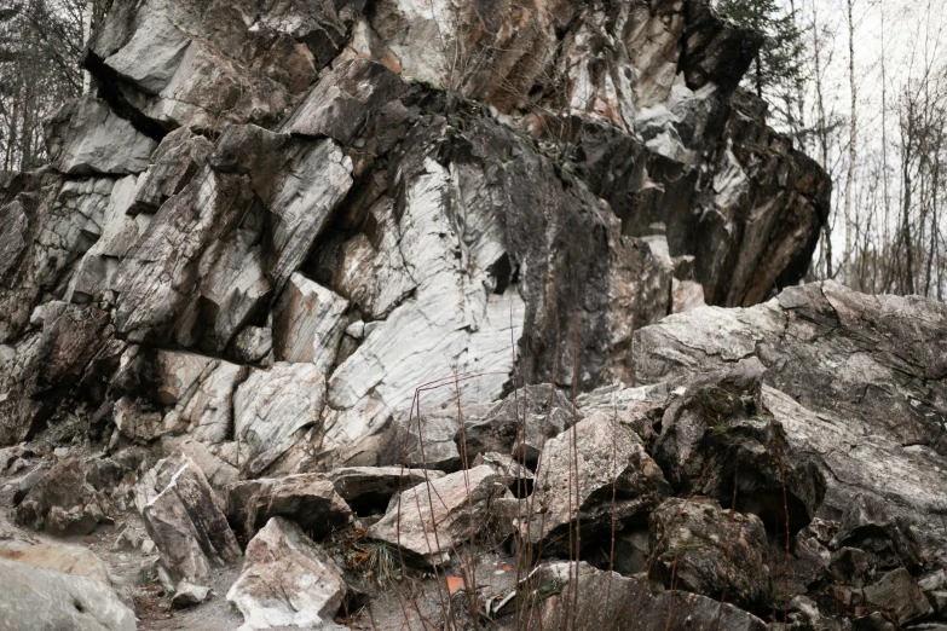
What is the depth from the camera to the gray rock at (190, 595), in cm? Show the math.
Edge pixels: (172, 595), (211, 595)
Physical size across the line of sight ≈ 27.7 cm
Size in the image = 211 − 172 = 39 px
Focal length ≈ 760 px
Distance from the camera = focal length × physical size ÷ size in the image = 760 × 27.7 ÷ 39 = 539.8 cm
